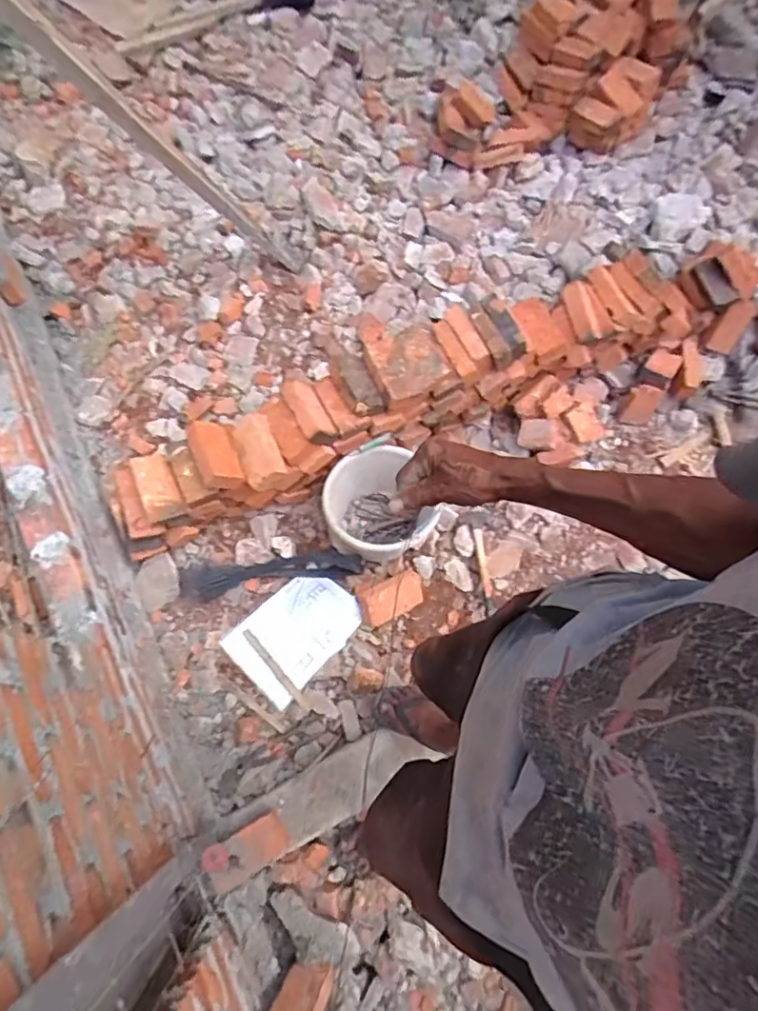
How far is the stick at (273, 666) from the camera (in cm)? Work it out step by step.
Edge pixels: (243, 632), (310, 710)
True size ≈ 24.3 cm
Size in pixels = √((310 - 243)² + (710 - 632)²) = 103 px
Focal length ≈ 550 px
Distance = focal length × true size / size in pixels = 550 × 24.3 / 103 = 129.8 cm
